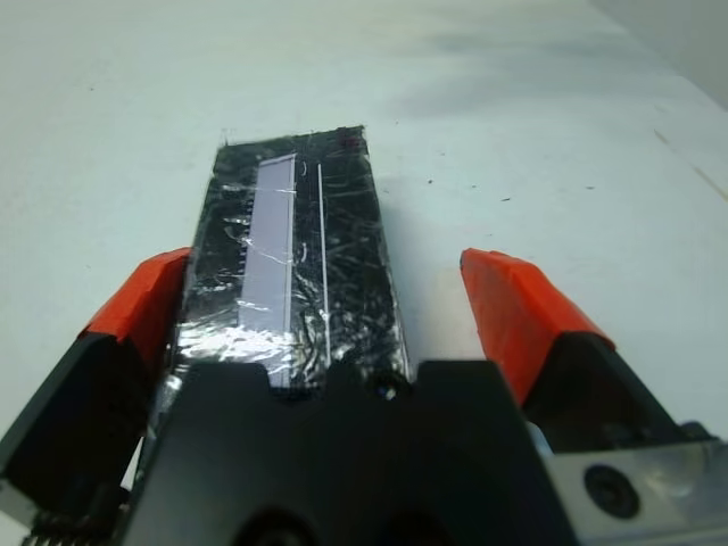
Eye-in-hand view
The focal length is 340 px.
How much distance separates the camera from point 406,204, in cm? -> 13.8cm.
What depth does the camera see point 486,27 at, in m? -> 0.231m.
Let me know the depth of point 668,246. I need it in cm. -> 12.1cm.
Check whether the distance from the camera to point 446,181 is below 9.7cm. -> No.
